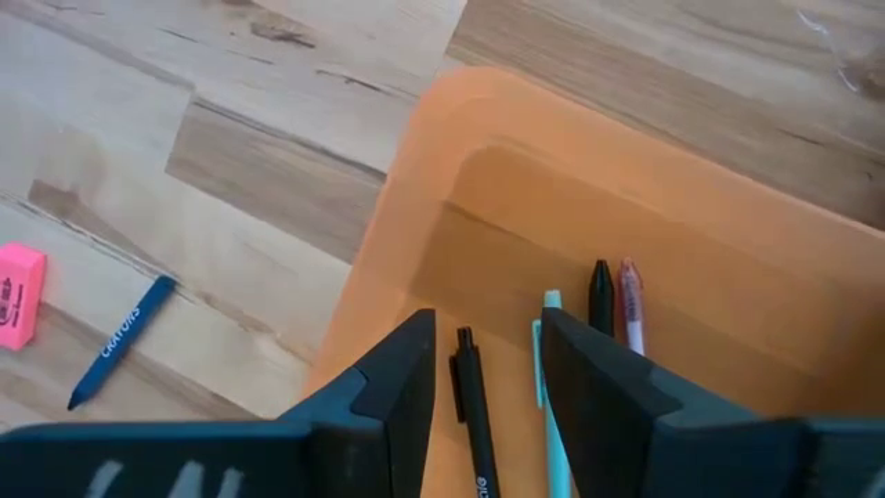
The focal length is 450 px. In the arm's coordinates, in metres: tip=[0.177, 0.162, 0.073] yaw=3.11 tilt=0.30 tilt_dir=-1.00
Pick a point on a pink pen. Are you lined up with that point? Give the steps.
Pink pen: pixel (631, 282)
Where the gripper would land: (510, 271)
Offset right in the picture ~ 0.049 m
Offset up in the picture ~ -0.002 m
Picture right, in the arm's axes = (cos(yaw), sin(yaw)) = (cos(3.11), sin(3.11)) = (-1.000, 0.032)
Picture up, in the arm's axes = (-sin(yaw), cos(yaw)) = (-0.032, -1.000)
Move = offset right * picture right + offset up * picture up = 0.049 * (-1.000, 0.032) + (-0.002) * (-0.032, -1.000) = (-0.049, 0.004) m
New position = tip + move = (0.177, 0.162) + (-0.049, 0.004) = (0.128, 0.166) m
Length of the move = sqrt((-0.049)**2 + 0.004**2) = 0.049 m
Lined up (within 0.02 m)? 0.049 >= 0.02, so no
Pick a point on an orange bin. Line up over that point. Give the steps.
Orange bin: pixel (533, 188)
Where the gripper would land: (510, 271)
Offset right in the picture ~ 0.009 m
Offset up in the picture ~ 0.035 m
Picture right, in the arm's axes = (cos(yaw), sin(yaw)) = (cos(3.11), sin(3.11)) = (-1.000, 0.032)
Picture up, in the arm's axes = (-sin(yaw), cos(yaw)) = (-0.032, -1.000)
Move = offset right * picture right + offset up * picture up = 0.009 * (-1.000, 0.032) + 0.035 * (-0.032, -1.000) = (-0.010, -0.035) m
New position = tip + move = (0.177, 0.162) + (-0.010, -0.035) = (0.167, 0.127) m
Length of the move = sqrt((-0.010)**2 + (-0.035)**2) = 0.036 m
Lined up before the move (within 0.02 m)? 0.036 >= 0.02, so no
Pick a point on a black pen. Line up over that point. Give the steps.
Black pen: pixel (465, 365)
Where the gripper would land: (510, 271)
Offset right in the picture ~ -0.019 m
Offset up in the picture ~ -0.042 m
Picture right, in the arm's axes = (cos(yaw), sin(yaw)) = (cos(3.11), sin(3.11)) = (-1.000, 0.032)
Picture up, in the arm's axes = (-sin(yaw), cos(yaw)) = (-0.032, -1.000)
Move = offset right * picture right + offset up * picture up = -0.019 * (-1.000, 0.032) + (-0.042) * (-0.032, -1.000) = (0.020, 0.041) m
New position = tip + move = (0.177, 0.162) + (0.020, 0.041) = (0.197, 0.203) m
Length of the move = sqrt(0.020**2 + 0.041**2) = 0.046 m
Lined up before the move (within 0.02 m)? 0.046 >= 0.02, so no
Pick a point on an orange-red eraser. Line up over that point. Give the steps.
Orange-red eraser: pixel (22, 262)
Where the gripper would land: (510, 271)
Offset right in the picture ~ -0.237 m
Offset up in the picture ~ 0.000 m
Picture right, in the arm's axes = (cos(yaw), sin(yaw)) = (cos(3.11), sin(3.11)) = (-1.000, 0.032)
Picture up, in the arm's axes = (-sin(yaw), cos(yaw)) = (-0.032, -1.000)
Move = offset right * picture right + offset up * picture up = -0.237 * (-1.000, 0.032) + 0.000 * (-0.032, -1.000) = (0.237, -0.008) m
New position = tip + move = (0.177, 0.162) + (0.237, -0.008) = (0.414, 0.154) m
Length of the move = sqrt(0.237**2 + (-0.008)**2) = 0.237 m
Lined up before the move (within 0.02 m)? 0.237 >= 0.02, so no
